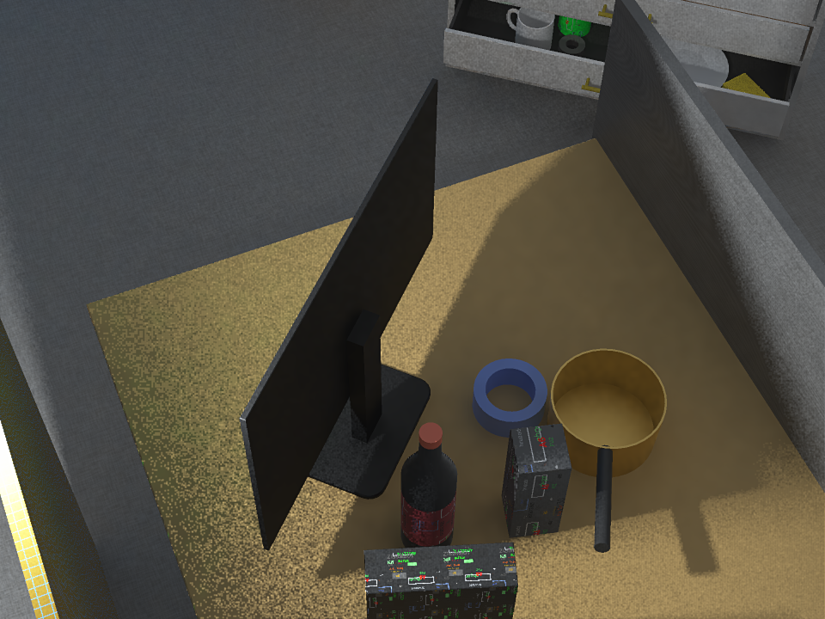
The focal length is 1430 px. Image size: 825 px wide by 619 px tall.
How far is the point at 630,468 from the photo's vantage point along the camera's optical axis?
2.12 m

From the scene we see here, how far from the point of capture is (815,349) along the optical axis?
6.544 feet

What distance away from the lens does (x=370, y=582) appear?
5.727 ft

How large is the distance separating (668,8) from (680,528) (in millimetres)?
1630

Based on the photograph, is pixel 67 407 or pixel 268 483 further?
pixel 67 407

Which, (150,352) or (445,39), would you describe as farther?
(445,39)

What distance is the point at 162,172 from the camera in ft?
11.53

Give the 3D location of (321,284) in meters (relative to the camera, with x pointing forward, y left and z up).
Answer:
(1.730, 0.110, 0.030)

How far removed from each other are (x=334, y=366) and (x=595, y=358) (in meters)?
0.45

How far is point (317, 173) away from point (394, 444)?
1.49m

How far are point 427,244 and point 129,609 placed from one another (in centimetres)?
114.8

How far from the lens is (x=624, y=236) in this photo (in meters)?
2.37

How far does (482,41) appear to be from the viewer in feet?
11.24

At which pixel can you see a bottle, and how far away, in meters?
(428, 493), 1.888 meters

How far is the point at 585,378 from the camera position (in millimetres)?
2194

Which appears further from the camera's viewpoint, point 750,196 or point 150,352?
point 150,352

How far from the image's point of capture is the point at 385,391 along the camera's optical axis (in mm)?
2192

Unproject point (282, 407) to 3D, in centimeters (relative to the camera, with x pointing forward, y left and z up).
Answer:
(174.7, 15.9, -12.1)
